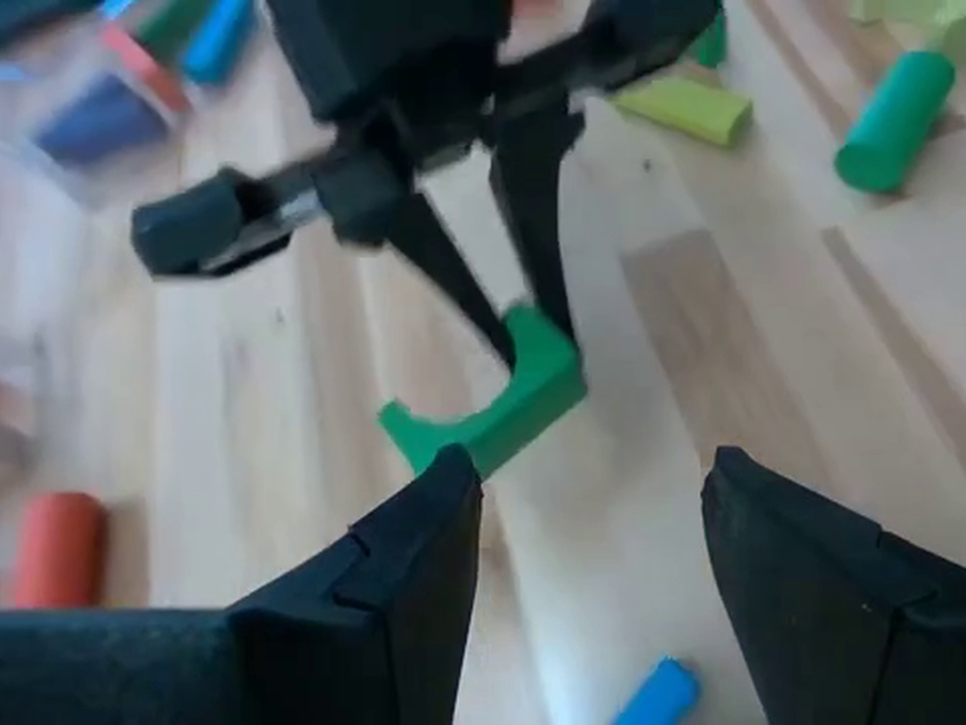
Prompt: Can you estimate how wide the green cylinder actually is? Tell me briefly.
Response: In reality, the green cylinder is 3.0 centimeters wide.

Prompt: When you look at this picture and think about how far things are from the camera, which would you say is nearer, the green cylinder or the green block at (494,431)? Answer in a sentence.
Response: When the green cylinder and the green block at (494,431) are compared by distance to the camera, the closer is the green block.

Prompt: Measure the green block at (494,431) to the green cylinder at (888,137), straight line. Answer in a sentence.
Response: In the real scene, the green block at (494,431) and the green cylinder at (888,137) are separated by 22.1 centimeters, point to point.

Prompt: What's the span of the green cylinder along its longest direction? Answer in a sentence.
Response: The real-world length of the green cylinder comes to approximately 6.9 centimeters.

